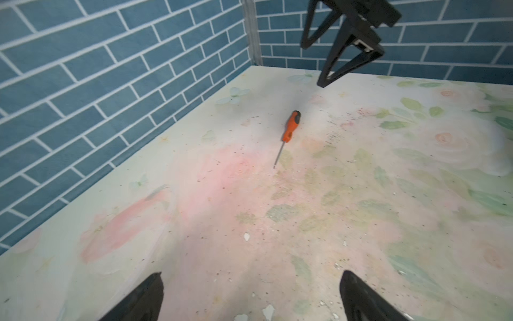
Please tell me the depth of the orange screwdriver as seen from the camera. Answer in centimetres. Roughly 39.2 centimetres
